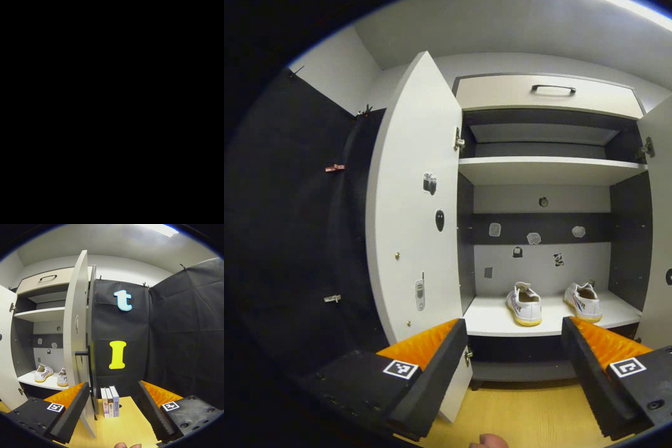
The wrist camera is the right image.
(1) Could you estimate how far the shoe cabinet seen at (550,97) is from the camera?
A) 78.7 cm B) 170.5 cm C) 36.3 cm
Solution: C
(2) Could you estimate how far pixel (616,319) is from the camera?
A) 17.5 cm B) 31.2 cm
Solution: B
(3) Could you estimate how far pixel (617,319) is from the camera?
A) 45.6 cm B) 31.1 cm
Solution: B
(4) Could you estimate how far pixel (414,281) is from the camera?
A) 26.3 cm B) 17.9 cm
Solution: A
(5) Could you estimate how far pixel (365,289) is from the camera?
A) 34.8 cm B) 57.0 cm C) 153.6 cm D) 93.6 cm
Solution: D
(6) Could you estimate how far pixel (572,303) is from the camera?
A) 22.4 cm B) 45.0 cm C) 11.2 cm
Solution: B
